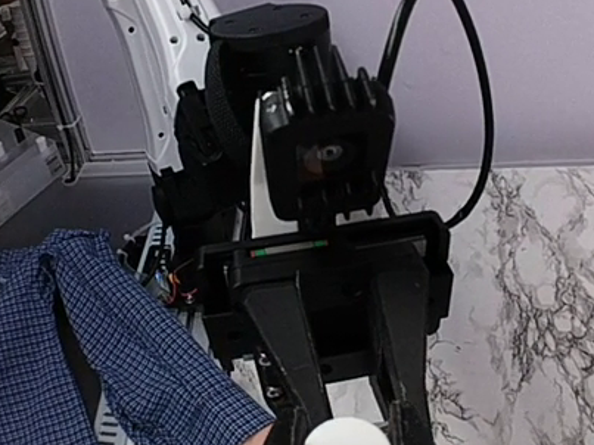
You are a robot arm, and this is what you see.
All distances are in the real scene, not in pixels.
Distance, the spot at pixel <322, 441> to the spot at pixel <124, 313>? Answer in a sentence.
The real-world distance between the spot at pixel <322, 441> and the spot at pixel <124, 313> is approximately 18.7 inches.
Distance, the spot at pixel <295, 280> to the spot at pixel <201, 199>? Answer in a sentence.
The real-world distance between the spot at pixel <295, 280> and the spot at pixel <201, 199> is approximately 14.9 inches.
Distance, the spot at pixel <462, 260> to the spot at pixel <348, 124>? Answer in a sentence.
The real-world distance between the spot at pixel <462, 260> and the spot at pixel <348, 124> is approximately 20.1 inches.
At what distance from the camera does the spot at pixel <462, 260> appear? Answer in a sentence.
The spot at pixel <462, 260> is at a depth of 23.5 inches.
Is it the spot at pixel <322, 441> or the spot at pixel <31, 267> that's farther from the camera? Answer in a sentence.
Between the spot at pixel <322, 441> and the spot at pixel <31, 267>, the more distant from the lens is the spot at pixel <31, 267>.
